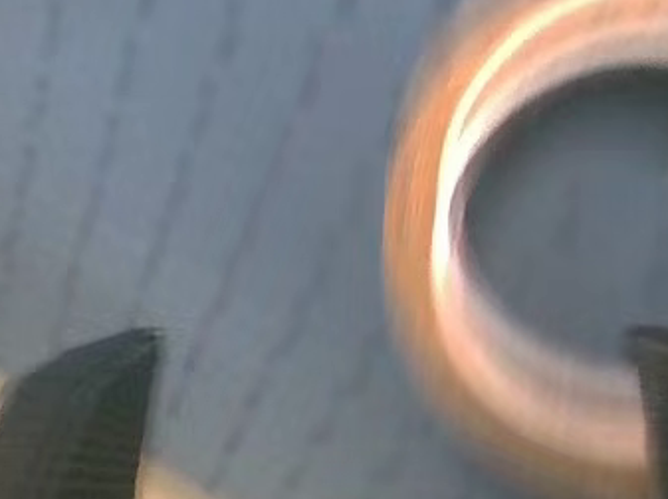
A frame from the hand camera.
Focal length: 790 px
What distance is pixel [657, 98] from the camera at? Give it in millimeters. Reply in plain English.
The z-distance from the camera to pixel [657, 98] is 171 millimeters.
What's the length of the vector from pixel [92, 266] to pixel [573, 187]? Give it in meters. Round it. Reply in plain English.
distance from pixel [92, 266] to pixel [573, 187] is roughly 0.15 meters
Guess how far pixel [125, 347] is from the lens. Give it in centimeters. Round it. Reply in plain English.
Measured from the camera, pixel [125, 347] is 9 centimeters away.
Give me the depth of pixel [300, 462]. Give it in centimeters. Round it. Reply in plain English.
From the viewpoint of this photo, pixel [300, 462] is 26 centimeters away.
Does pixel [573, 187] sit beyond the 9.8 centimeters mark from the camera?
Yes.
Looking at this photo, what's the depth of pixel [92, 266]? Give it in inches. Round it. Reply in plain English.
Pixel [92, 266] has a depth from the camera of 10 inches.
